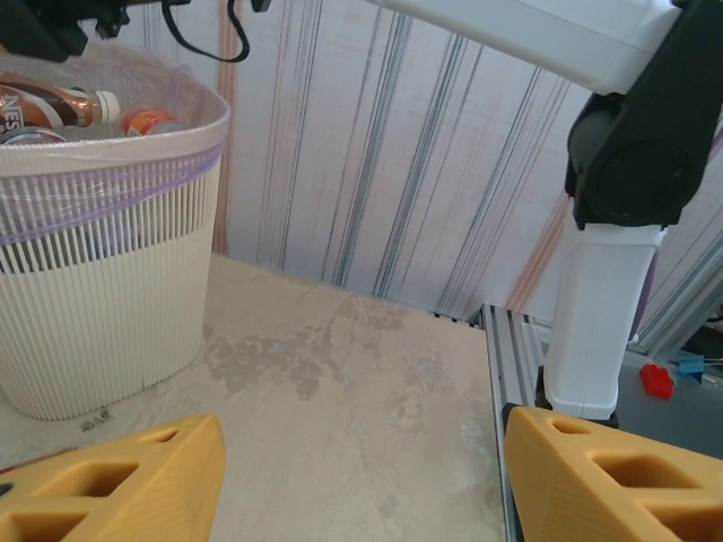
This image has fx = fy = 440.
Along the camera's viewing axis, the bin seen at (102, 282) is 14.2 inches out.
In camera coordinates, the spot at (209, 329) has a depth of 22.8 inches.
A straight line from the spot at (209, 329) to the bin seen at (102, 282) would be 9.0 inches long.
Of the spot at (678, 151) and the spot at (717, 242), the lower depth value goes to the spot at (678, 151).
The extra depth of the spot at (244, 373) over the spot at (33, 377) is 5.9 inches.
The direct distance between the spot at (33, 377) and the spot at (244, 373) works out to 8.4 inches.
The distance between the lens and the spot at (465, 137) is 24.2 inches.
